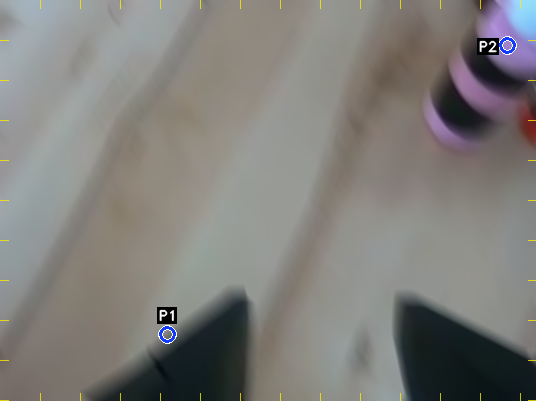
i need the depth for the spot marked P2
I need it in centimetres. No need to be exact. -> 19
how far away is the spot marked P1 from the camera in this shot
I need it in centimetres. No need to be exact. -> 21
